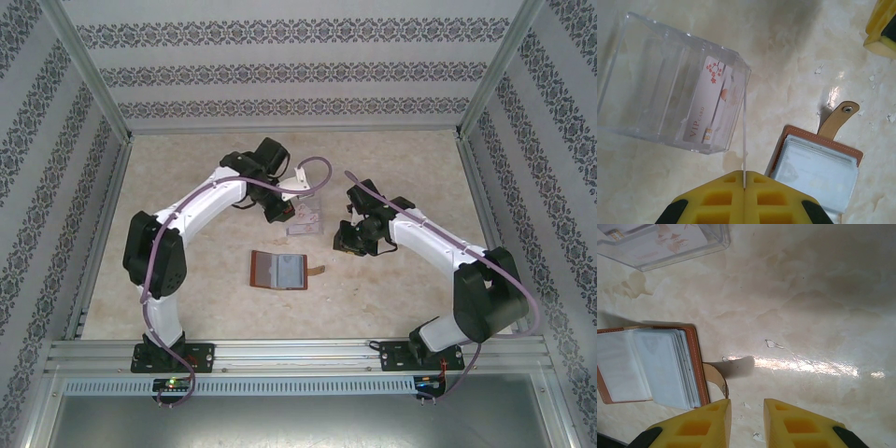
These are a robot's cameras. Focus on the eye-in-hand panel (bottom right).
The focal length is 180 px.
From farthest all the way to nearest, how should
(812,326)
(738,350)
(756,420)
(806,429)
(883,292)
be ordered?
(756,420) → (738,350) → (812,326) → (883,292) → (806,429)

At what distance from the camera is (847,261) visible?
11.9 centimetres

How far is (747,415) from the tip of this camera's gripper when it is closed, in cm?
11.7

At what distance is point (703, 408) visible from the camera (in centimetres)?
7.8

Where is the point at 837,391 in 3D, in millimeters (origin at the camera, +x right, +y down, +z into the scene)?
(76, 44, 151)

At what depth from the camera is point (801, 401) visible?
0.551ft

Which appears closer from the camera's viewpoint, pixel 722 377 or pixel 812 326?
pixel 812 326

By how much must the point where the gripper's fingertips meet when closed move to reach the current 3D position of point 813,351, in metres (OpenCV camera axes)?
(0.053, -0.024, 0.055)

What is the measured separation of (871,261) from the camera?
114 millimetres

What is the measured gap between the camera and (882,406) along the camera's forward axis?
0.141 metres

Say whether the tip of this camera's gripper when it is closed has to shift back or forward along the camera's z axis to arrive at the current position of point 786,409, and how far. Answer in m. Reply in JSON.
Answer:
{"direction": "back", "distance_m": 0.017}

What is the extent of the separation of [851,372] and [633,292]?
0.232m

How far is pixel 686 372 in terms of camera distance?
201 millimetres

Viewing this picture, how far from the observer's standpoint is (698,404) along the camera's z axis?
214 millimetres

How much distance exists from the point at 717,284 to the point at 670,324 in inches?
2.99

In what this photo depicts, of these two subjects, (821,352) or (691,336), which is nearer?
(821,352)

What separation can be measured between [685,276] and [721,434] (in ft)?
0.484

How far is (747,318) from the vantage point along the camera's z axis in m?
0.161

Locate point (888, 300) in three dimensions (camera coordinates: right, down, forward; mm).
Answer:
(92, -24, 118)

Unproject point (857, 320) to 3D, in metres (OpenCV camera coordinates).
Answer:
(0.078, -0.012, 0.128)

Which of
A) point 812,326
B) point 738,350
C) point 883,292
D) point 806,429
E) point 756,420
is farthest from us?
point 756,420

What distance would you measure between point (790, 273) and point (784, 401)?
0.116m

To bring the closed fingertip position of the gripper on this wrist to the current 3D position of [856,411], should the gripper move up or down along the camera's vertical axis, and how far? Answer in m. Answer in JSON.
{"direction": "down", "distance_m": 0.026}

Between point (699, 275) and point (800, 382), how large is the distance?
13.1 centimetres

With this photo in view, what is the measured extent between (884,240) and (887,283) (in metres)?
0.025

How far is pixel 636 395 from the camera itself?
9.48 inches

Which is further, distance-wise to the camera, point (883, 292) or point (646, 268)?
point (646, 268)
